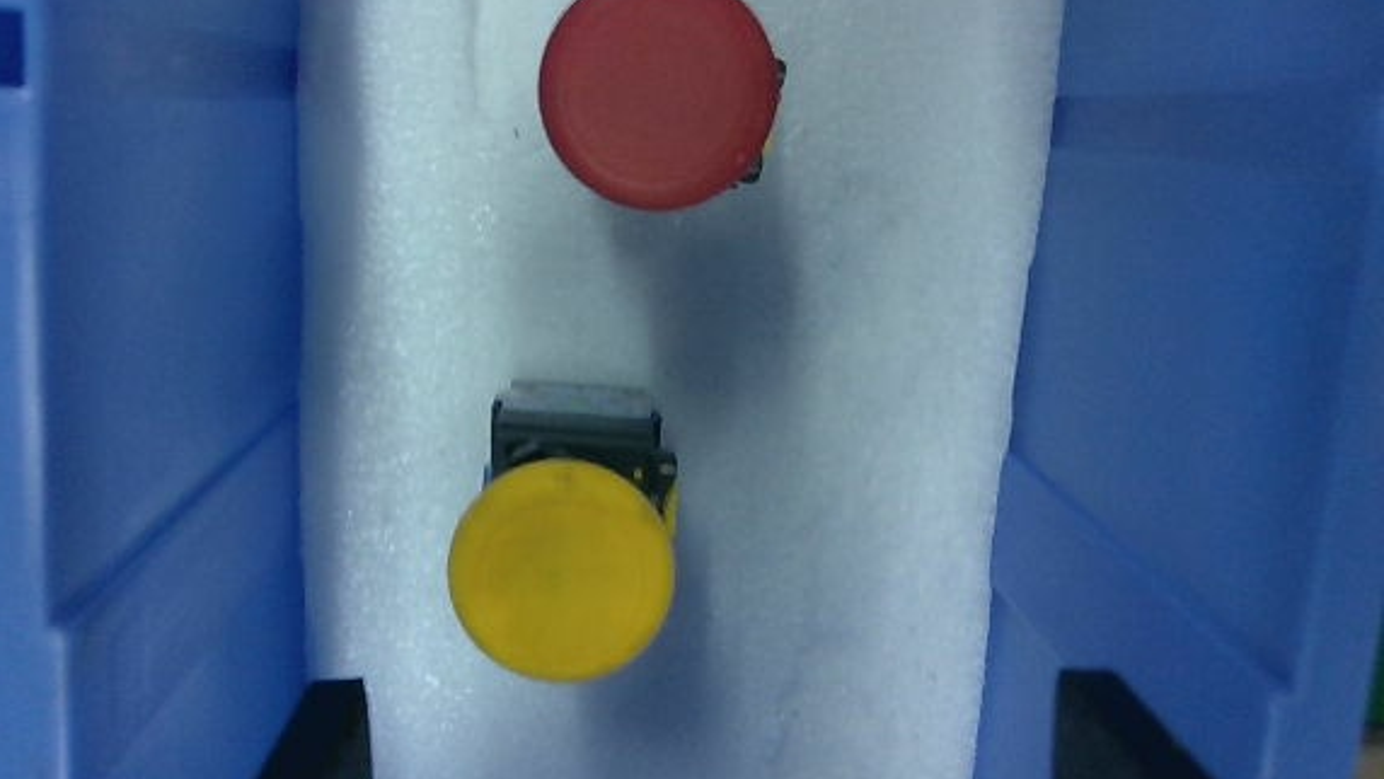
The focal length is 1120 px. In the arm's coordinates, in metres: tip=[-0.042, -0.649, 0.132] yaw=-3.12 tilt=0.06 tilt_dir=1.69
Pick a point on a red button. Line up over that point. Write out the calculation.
Red button: pixel (656, 85)
Spot straight below the gripper: (685, 593)
Error right in the picture ≈ -0.005 m
Error up in the picture ≈ 0.088 m
Picture right, in the arm's axes = (cos(yaw), sin(yaw)) = (cos(-3.12), sin(-3.12)) = (-1.000, -0.022)
Picture up, in the arm's axes = (-sin(yaw), cos(yaw)) = (0.022, -1.000)
Move = error right * picture right + error up * picture up = -0.005 * (-1.000, -0.022) + 0.088 * (0.022, -1.000) = (0.007, -0.088) m
Target = tip + move = (-0.042, -0.649) + (0.007, -0.088) = (-0.035, -0.737) m
Length of the move = sqrt(0.007^2 + (-0.088)^2) = 0.088 m
Lined up to begin with (within 0.02 m)? 0.088 >= 0.02, so no
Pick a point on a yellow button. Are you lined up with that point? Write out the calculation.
Yellow button: pixel (564, 569)
Spot straight below the gripper: (685, 593)
Error right in the picture ≈ -0.021 m
Error up in the picture ≈ 0.005 m
Picture right, in the arm's axes = (cos(yaw), sin(yaw)) = (cos(-3.12), sin(-3.12)) = (-1.000, -0.022)
Picture up, in the arm's axes = (-sin(yaw), cos(yaw)) = (0.022, -1.000)
Move = error right * picture right + error up * picture up = -0.021 * (-1.000, -0.022) + 0.005 * (0.022, -1.000) = (0.021, -0.005) m
Target = tip + move = (-0.042, -0.649) + (0.021, -0.005) = (-0.021, -0.654) m
Length of the move = sqrt(0.021^2 + (-0.005)^2) = 0.022 m
Lined up (within 0.02 m)? 0.022 >= 0.02, so no
